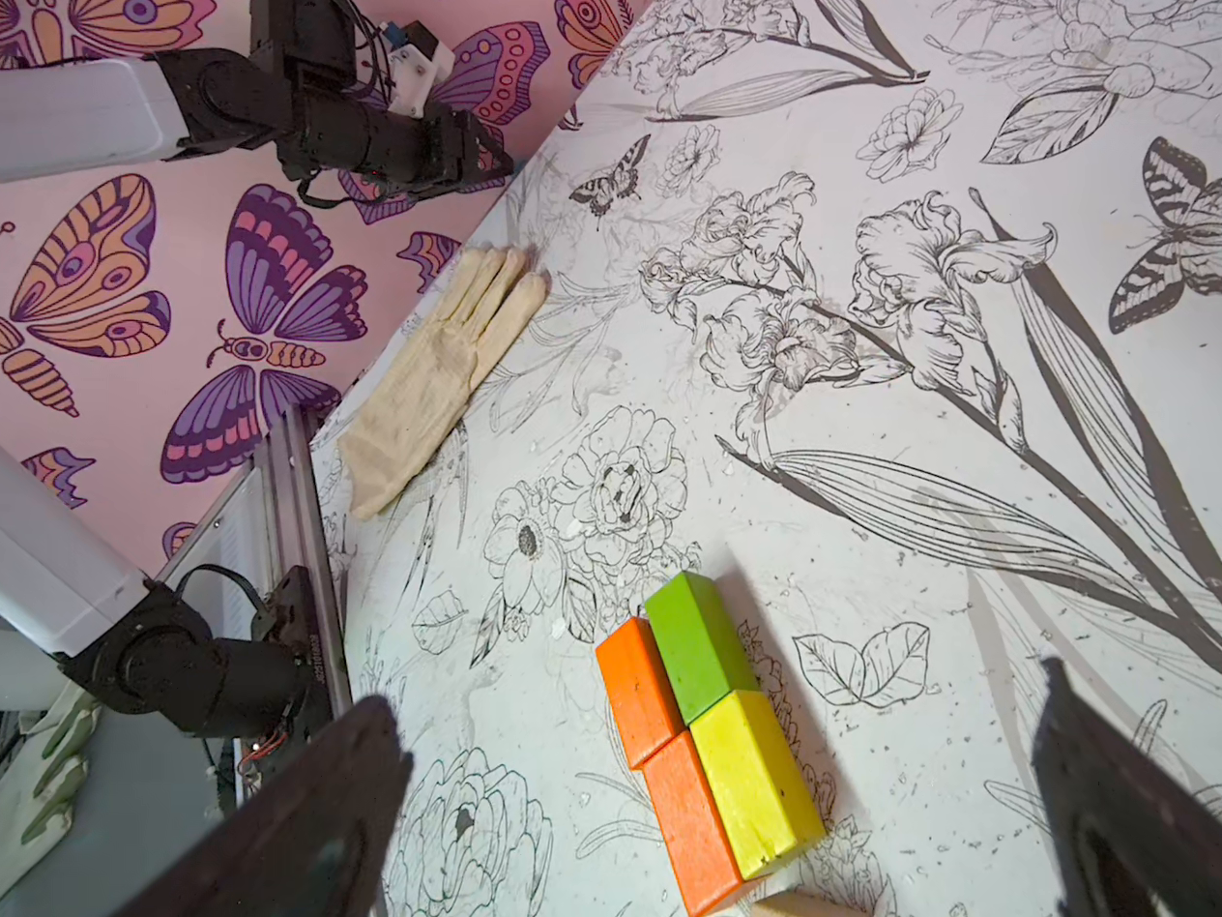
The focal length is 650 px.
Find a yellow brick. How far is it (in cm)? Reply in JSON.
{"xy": [757, 782], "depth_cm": 27.6}
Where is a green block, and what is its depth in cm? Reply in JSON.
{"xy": [699, 645], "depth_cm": 31.4}
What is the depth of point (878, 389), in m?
0.348
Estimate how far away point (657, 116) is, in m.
0.559
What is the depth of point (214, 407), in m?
0.691
